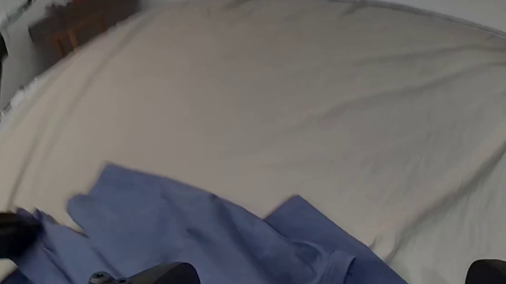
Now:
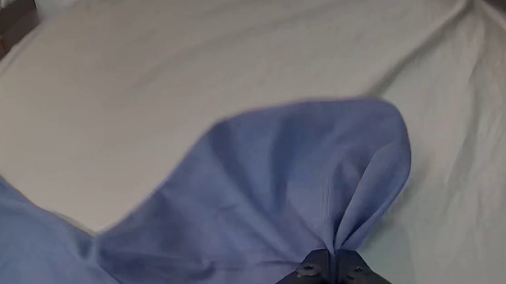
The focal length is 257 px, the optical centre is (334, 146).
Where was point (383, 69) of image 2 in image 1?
[498, 145]
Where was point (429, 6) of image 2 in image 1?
out of view
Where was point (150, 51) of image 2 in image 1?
[322, 90]
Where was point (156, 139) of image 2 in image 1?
[364, 170]
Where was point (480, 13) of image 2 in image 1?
out of view
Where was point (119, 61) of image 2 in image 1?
[292, 90]
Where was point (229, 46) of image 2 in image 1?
[394, 105]
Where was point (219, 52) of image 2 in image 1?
[388, 109]
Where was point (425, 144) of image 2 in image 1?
out of view
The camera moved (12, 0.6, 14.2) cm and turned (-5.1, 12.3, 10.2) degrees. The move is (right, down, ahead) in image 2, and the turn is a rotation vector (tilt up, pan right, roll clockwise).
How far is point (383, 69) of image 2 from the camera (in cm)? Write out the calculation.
In image 1: (498, 145)
Lens distortion: too large to triangulate
Depth ≈ 25.8 cm
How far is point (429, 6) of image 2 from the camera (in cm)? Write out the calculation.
In image 1: out of view, so can't triangulate
Depth ≈ 44.5 cm
